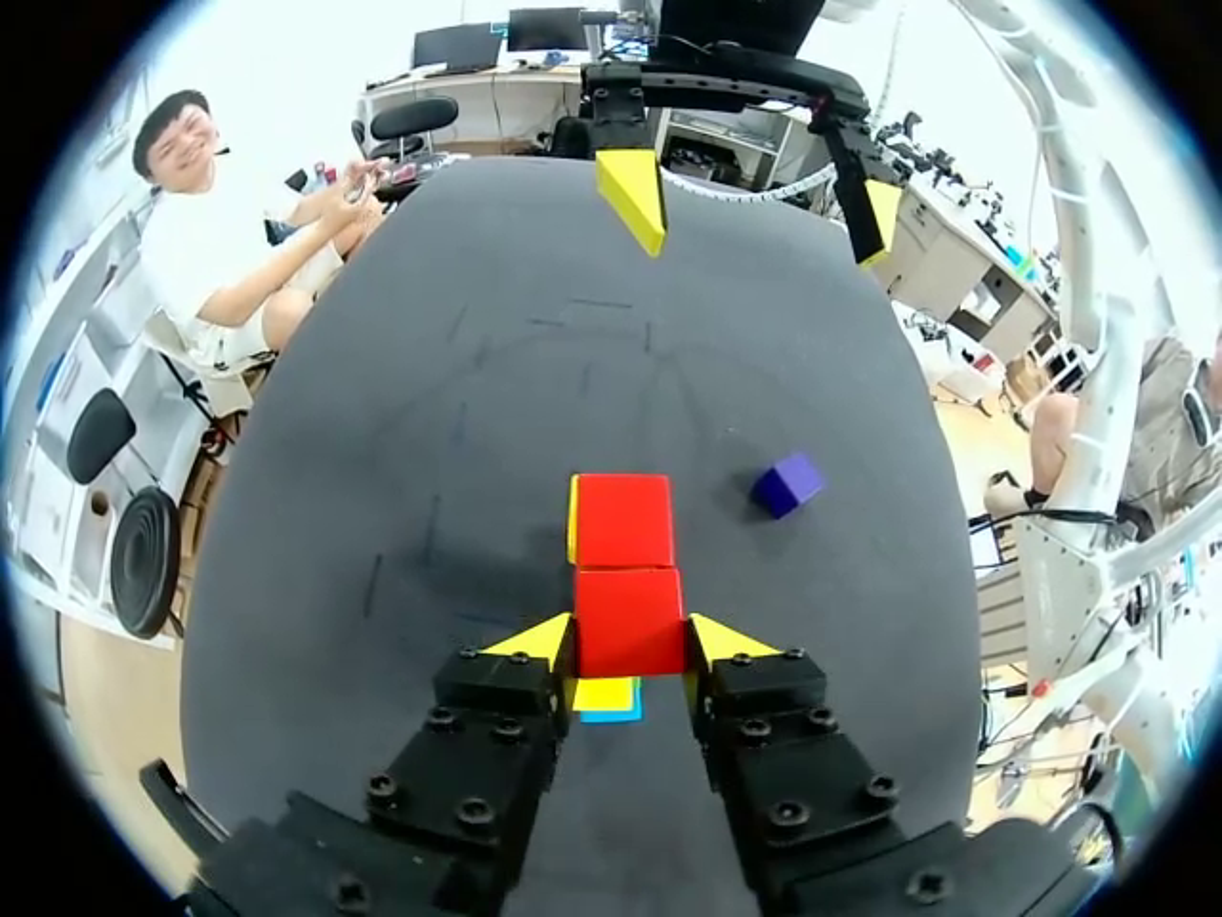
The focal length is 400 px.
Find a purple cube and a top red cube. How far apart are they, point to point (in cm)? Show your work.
Purple cube: at (791, 482), depth ≈ 24.8 cm
Top red cube: at (625, 530), depth ≈ 11.8 cm
Gap in the image plane ≈ 10.7 cm
Depth gap = 24.8 - 11.8 = 13.0 cm
Distance = sqrt(gap in the image plane^2 + depth gap^2) = sqrt(10.7^2 + 13.0^2) = 16.8 cm
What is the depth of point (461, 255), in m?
0.351
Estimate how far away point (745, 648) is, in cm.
9.2
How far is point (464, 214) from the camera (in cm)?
38.9
